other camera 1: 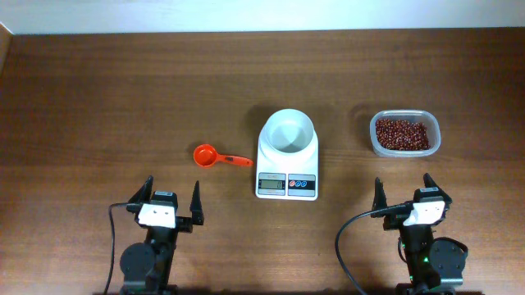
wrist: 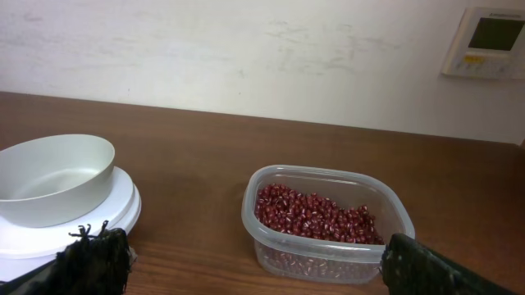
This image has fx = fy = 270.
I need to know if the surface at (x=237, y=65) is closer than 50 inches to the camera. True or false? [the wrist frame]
True.
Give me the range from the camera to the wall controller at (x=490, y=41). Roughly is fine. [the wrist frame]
20 inches.
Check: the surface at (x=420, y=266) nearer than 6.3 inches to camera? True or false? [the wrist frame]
True.
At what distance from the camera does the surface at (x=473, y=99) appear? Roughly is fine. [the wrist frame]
22 inches.
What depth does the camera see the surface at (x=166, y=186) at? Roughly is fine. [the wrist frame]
15 inches.
